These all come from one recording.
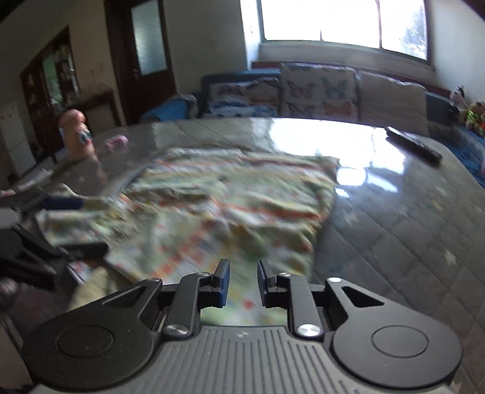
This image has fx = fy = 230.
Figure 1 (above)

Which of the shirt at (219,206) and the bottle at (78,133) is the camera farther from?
It's the bottle.
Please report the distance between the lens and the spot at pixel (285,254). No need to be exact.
Maybe 21cm.
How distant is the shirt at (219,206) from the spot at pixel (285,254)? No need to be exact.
That's roughly 12cm.
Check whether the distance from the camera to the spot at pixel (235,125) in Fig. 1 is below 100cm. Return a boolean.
True
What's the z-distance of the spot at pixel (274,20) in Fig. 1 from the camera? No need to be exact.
Roughly 191cm.
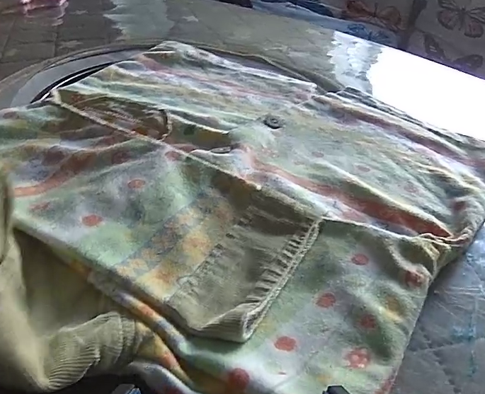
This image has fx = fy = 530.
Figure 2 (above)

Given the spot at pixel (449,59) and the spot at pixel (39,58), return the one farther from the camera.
That's the spot at pixel (449,59).
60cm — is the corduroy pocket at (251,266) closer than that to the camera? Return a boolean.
True
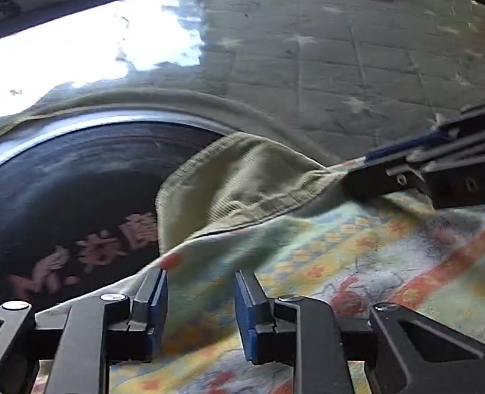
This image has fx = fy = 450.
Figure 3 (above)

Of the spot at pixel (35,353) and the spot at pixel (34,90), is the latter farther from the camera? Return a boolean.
True
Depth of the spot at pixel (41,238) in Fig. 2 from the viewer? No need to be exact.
Estimated at 22cm.
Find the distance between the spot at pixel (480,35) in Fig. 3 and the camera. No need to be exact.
46cm or so.
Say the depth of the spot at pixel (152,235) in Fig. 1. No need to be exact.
The camera is 23cm from the spot at pixel (152,235) in Fig. 1.
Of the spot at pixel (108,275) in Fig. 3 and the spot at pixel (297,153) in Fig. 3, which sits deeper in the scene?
I'd go with the spot at pixel (297,153) in Fig. 3.
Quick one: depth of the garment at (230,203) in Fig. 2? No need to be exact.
The depth is 27cm.
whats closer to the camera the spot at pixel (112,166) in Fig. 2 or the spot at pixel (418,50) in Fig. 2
The nearer one is the spot at pixel (112,166) in Fig. 2.
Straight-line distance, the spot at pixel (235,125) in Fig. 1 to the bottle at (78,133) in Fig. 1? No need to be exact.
approx 46cm
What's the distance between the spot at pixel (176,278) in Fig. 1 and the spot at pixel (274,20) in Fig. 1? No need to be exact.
My estimate is 287cm.
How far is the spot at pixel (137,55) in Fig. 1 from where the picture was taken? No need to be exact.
Approximately 208cm.
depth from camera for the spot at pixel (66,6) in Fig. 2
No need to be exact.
It's 64cm away.
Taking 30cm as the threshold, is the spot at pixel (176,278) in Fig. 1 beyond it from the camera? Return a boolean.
False
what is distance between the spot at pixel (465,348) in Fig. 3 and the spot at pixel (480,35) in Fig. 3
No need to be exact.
My estimate is 50cm.
